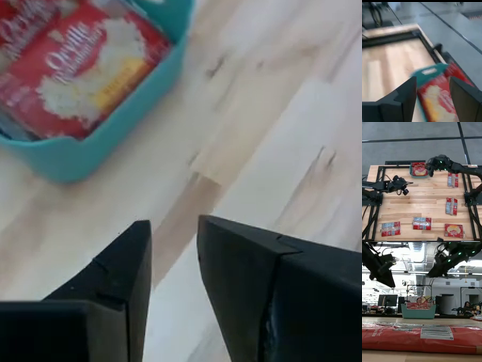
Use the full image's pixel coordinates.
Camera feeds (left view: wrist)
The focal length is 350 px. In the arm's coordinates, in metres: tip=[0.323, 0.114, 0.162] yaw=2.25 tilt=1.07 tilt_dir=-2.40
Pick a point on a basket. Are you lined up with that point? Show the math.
Basket: pixel (82, 149)
Spot straight below the gripper: (181, 354)
Error right in the image ≈ -0.062 m
Error up in the image ≈ 0.125 m
Image right, in the arm's axes = (cos(yaw), sin(yaw)) = (cos(2.25), sin(2.25)) = (-0.628, 0.778)
Image up, in the arm's axes = (-sin(yaw), cos(yaw)) = (-0.778, -0.628)
Move = error right * image right + error up * image up = -0.062 * (-0.628, 0.778) + 0.125 * (-0.778, -0.628) = (-0.058, -0.127) m
New position = tip + move = (0.323, 0.114) + (-0.058, -0.127) = (0.265, -0.013) m
Distance to move = sqrt((-0.058)^2 + (-0.127)^2) = 0.140 m
Lined up (within 0.02 m)? 0.140 >= 0.02, so no
